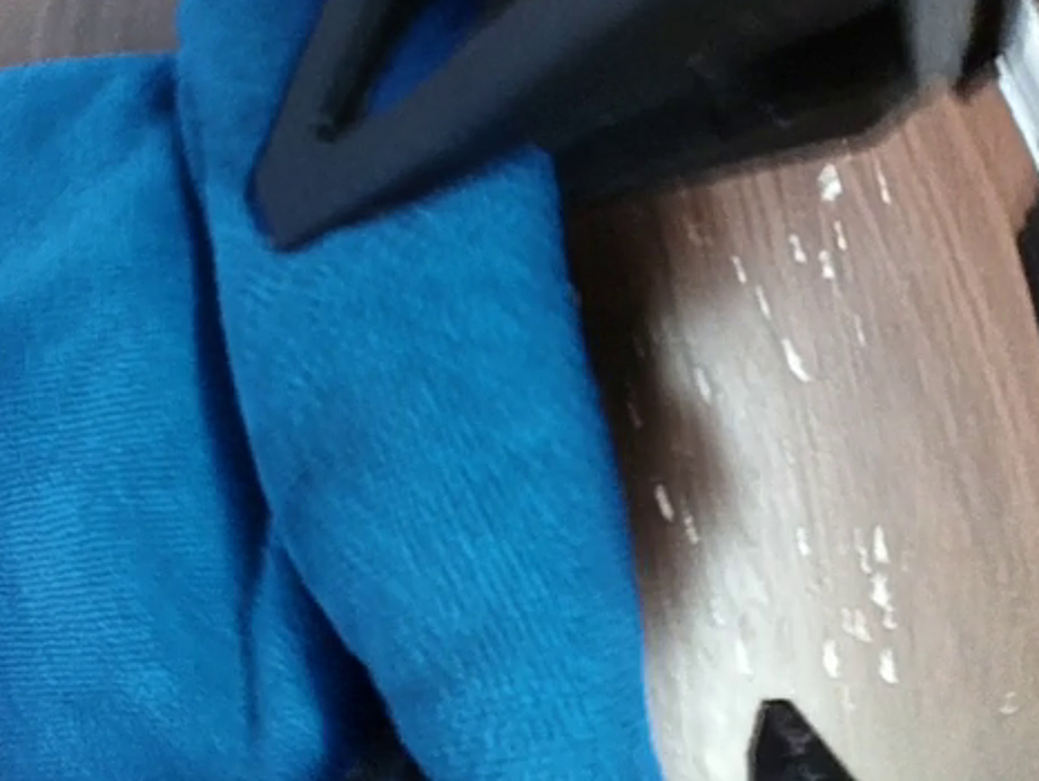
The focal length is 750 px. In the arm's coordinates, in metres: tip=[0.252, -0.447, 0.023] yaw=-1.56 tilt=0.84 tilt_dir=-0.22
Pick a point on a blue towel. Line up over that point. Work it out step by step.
Blue towel: pixel (204, 483)
Where the gripper would land: (600, 737)
Error right in the image ≈ -0.057 m
Error up in the image ≈ 0.032 m
Image right, in the arm's axes = (cos(yaw), sin(yaw)) = (cos(-1.56), sin(-1.56)) = (0.011, -1.000)
Image up, in the arm's axes = (-sin(yaw), cos(yaw)) = (1.000, 0.011)
Move = error right × image right + error up × image up = -0.057 × (0.011, -1.000) + 0.032 × (1.000, 0.011) = (0.031, 0.057) m
Target = tip + move = (0.252, -0.447) + (0.031, 0.057) = (0.283, -0.390) m
Length of the move = √(0.031² + 0.057²) = 0.065 m
Lined up already (within 0.02 m)? 0.065 ≥ 0.02, so no
